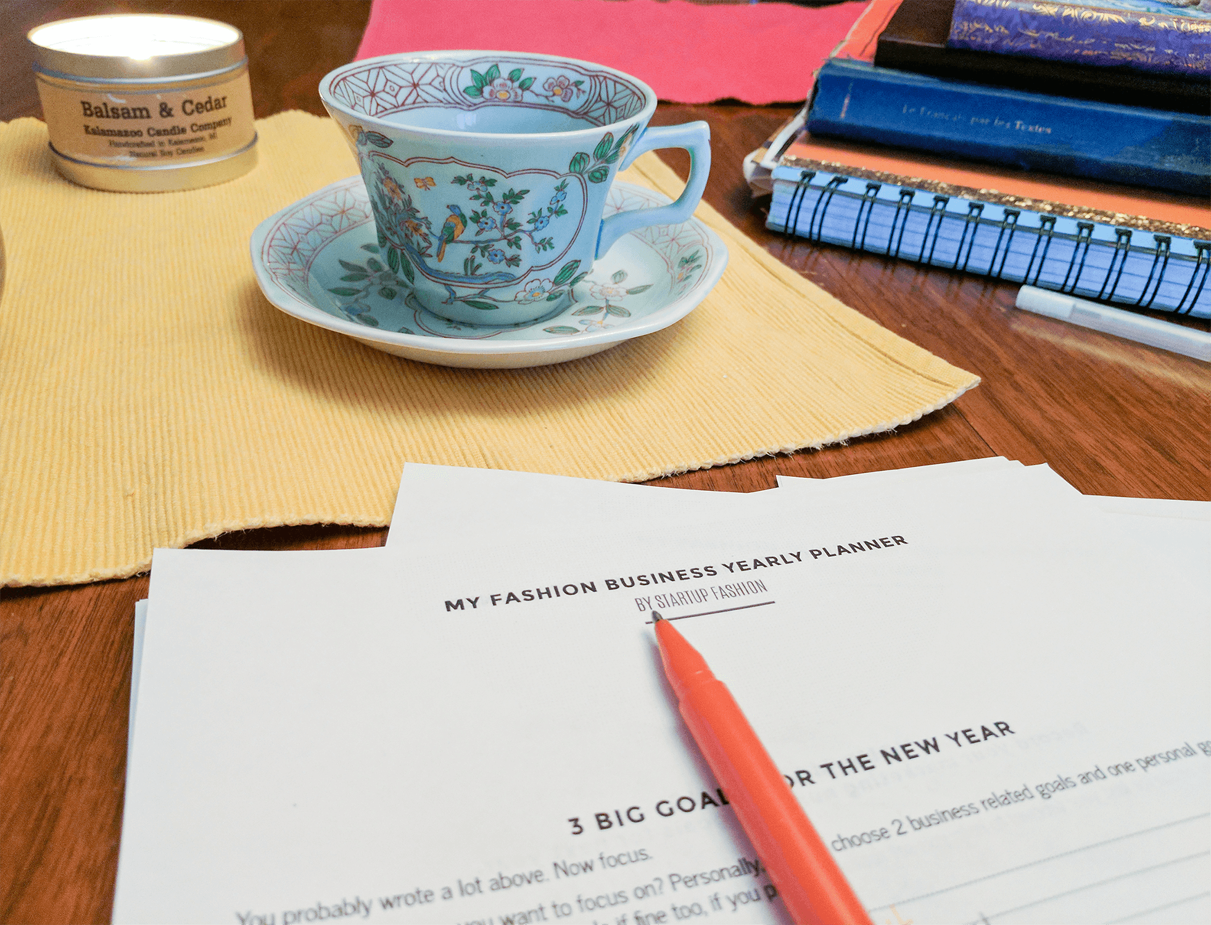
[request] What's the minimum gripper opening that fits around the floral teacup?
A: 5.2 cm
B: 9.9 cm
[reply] B
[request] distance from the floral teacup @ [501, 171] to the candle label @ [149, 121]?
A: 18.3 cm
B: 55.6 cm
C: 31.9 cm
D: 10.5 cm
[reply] A
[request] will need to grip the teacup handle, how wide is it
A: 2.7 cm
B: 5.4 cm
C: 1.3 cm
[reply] A
